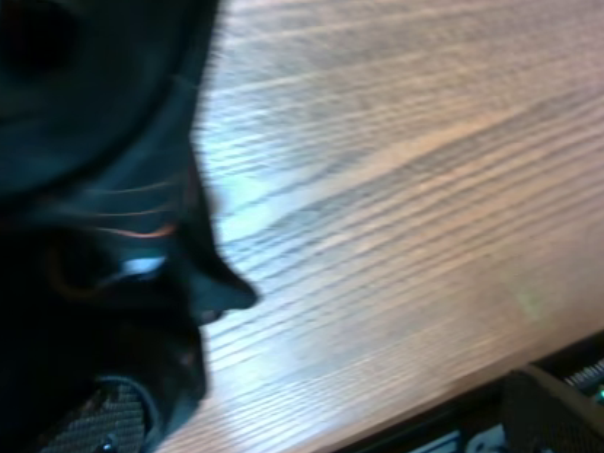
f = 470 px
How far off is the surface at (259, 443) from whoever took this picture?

about 249 mm

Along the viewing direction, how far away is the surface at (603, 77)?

about 184 mm

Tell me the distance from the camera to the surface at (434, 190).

about 187 mm

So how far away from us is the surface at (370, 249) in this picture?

about 193 mm

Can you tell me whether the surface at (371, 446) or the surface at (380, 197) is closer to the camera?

the surface at (380, 197)

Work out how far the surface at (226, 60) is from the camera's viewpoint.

about 129 mm

